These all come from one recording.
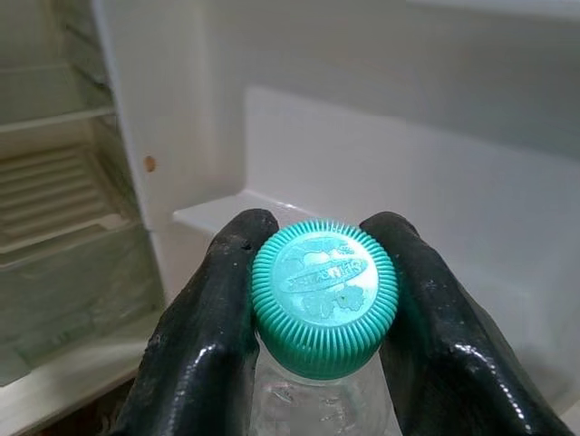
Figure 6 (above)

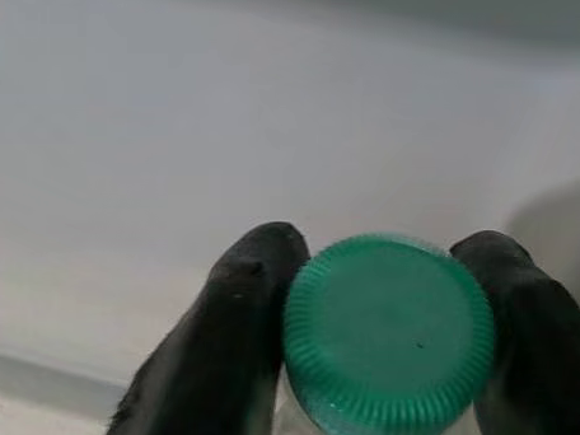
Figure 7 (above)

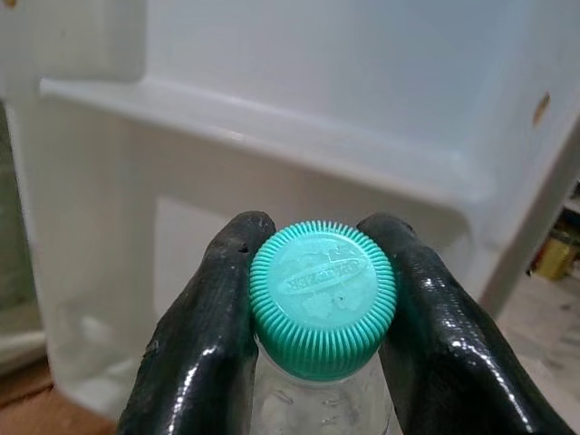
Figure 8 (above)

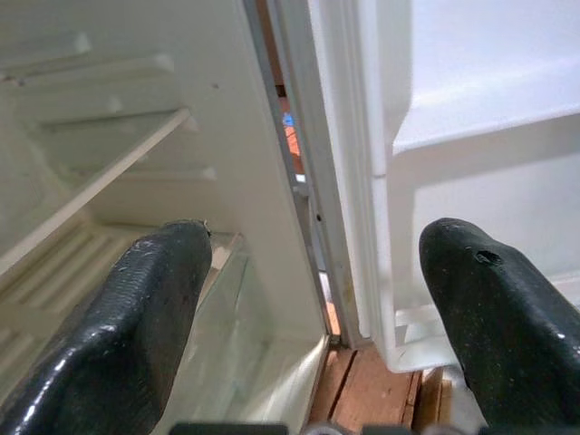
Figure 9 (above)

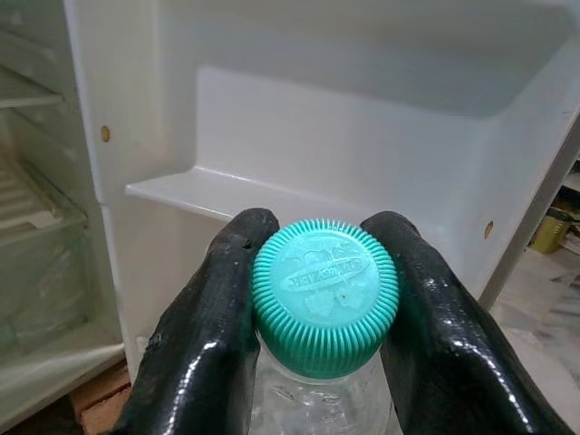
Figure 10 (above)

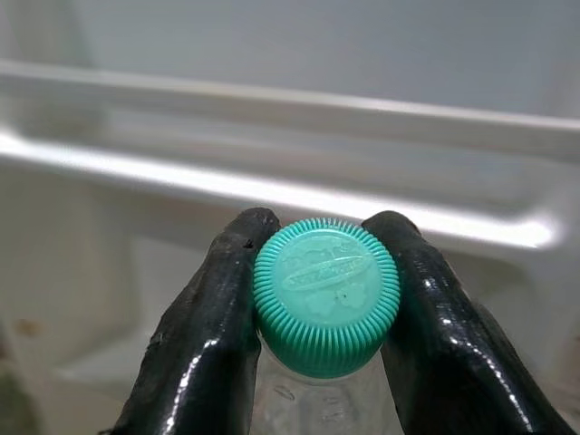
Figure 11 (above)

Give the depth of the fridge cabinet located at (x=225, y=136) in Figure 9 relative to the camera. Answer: It's roughly 40.1 centimeters from the lens.
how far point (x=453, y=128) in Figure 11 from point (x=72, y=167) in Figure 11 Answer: Looks like 20.2 centimeters.
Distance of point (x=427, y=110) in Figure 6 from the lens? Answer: Roughly 23.7 centimeters from the viewpoint.
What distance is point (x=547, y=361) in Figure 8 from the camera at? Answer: It's roughly 102.9 centimeters from the lens.
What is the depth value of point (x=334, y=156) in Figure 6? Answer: Roughly 29.5 centimeters.
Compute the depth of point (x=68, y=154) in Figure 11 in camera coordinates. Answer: Estimated at 21.4 centimeters.
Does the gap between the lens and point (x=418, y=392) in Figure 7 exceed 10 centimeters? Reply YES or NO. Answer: NO.
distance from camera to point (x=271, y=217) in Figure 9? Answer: 45.9 centimeters from the camera.
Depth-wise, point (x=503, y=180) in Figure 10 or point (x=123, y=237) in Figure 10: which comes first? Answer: Point (x=503, y=180) in Figure 10 is closer.
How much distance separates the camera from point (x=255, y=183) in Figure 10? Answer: I'd say 36.5 centimeters.
